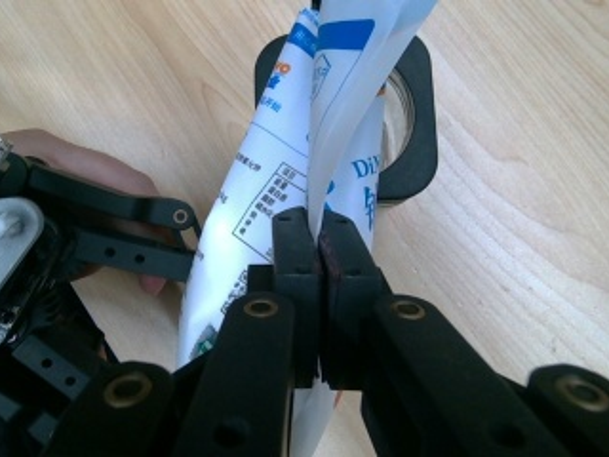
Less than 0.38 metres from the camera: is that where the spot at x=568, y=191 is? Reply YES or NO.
YES
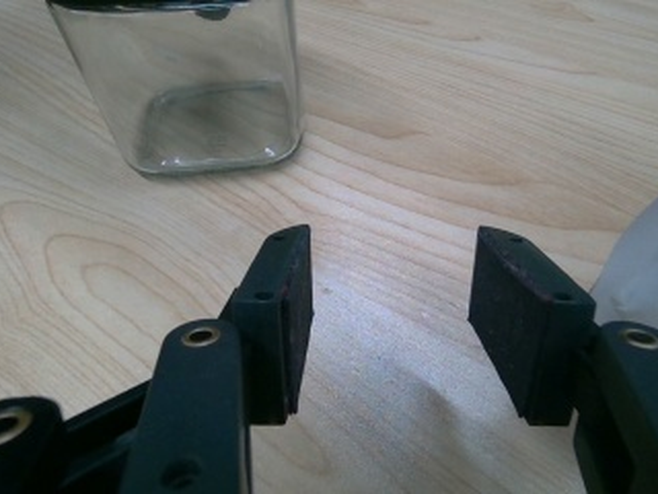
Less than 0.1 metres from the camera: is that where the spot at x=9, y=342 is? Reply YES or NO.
NO
